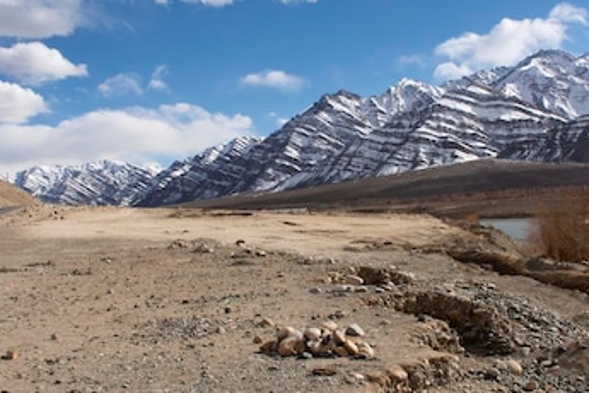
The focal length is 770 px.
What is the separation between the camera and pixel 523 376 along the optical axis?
1363 centimetres

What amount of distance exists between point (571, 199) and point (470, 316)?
2236cm

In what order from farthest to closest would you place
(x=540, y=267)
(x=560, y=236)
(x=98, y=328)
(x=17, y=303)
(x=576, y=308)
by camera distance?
(x=560, y=236) → (x=540, y=267) → (x=576, y=308) → (x=17, y=303) → (x=98, y=328)

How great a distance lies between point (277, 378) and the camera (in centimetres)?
1086

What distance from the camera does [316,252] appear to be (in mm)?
33143

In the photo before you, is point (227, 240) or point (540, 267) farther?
point (227, 240)

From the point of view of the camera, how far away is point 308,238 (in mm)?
41967

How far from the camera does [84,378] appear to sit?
1063 centimetres

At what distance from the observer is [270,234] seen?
43.2m

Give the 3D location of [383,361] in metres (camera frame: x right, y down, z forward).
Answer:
(1.39, 2.56, 11.98)

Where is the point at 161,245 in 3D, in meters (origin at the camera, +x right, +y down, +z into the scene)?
(-5.64, 2.07, 32.86)

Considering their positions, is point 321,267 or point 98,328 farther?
point 321,267

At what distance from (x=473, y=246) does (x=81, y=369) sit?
99.6 ft

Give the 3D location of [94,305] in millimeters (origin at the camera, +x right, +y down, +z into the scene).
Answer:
(-4341, 2358, 16927)

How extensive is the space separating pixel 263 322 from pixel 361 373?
3.63m

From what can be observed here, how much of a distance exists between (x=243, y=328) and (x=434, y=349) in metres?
3.49

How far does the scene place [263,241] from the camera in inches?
1492

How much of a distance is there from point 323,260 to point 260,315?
11.2 m

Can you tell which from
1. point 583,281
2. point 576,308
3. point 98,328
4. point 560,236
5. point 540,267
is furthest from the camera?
point 560,236

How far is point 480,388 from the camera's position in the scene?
41.5 feet

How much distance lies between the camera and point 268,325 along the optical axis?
47.0 ft

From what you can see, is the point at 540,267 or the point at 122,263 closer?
the point at 122,263

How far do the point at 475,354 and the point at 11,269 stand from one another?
1467 centimetres
